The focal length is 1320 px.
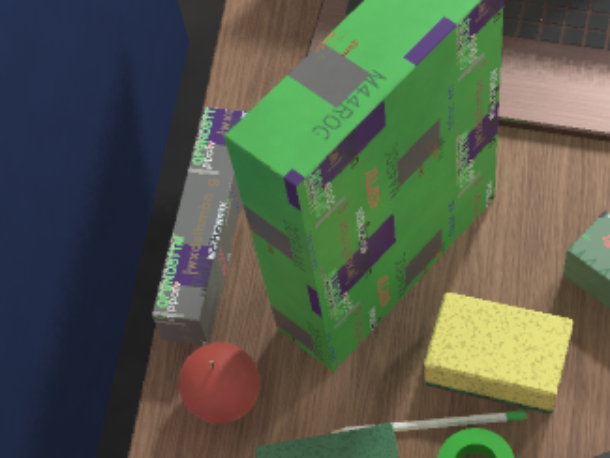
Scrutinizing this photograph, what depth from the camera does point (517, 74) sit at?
3.694 ft

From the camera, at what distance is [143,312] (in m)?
2.089

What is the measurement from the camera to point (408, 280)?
102.9 cm

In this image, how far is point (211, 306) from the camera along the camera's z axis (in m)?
1.032

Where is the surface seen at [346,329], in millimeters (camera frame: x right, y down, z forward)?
(31, 75, 984)

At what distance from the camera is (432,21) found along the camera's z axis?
84.2 centimetres

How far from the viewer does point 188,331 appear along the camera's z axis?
1020 mm

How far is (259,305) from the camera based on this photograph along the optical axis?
1052 mm

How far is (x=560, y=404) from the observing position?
3.221 feet

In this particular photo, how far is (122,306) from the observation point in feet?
6.758
